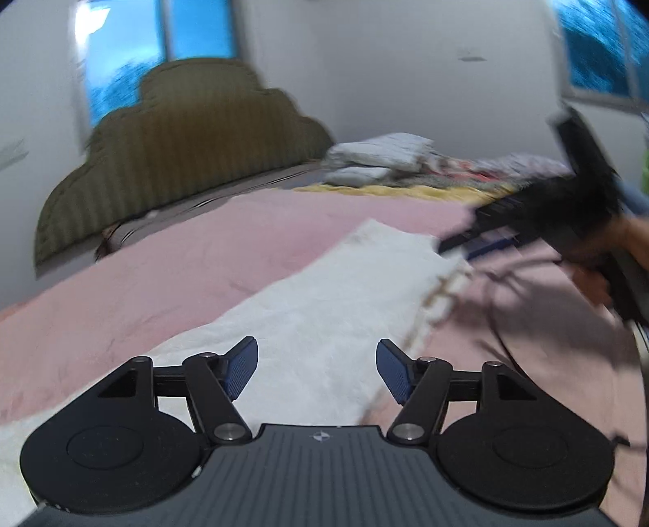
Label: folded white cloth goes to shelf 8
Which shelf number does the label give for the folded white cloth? Shelf 8
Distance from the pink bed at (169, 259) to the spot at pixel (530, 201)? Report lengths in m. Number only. 0.519
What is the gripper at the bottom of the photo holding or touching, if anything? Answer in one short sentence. It isn't holding anything; its jaws are open and empty.
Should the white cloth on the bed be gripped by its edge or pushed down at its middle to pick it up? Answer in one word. Edge
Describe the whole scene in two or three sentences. A bed with a pink cover and a curved, striped headboard stands in a white-walled room with windows. A white cloth is spread across the bed, and folded fabrics are piled on the far side. A black gripper is in the foreground, and a hand at the right holds another black device with a cable.
